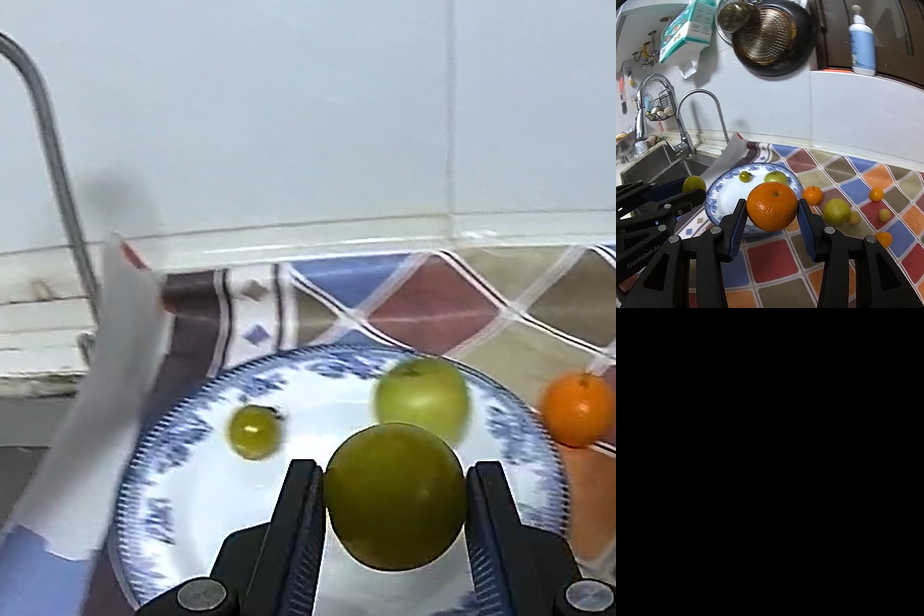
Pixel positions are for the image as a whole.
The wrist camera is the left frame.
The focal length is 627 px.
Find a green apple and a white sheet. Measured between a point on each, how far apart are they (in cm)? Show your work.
Green apple: at (421, 397), depth ≈ 30.0 cm
White sheet: at (106, 414), depth ≈ 31.9 cm
Gap across the image ≈ 17.3 cm
Depth gap = 31.9 - 30.0 = 1.9 cm
Distance = sqrt(gap across the image^2 + depth gap^2) = sqrt(17.3^2 + 1.9^2) = 17.4 cm
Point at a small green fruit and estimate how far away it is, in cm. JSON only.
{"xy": [254, 432], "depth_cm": 31.2}
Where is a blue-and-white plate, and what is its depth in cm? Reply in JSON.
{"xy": [166, 505], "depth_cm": 28.5}
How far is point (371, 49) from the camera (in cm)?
36.3
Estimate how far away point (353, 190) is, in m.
0.42
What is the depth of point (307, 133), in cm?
39.1
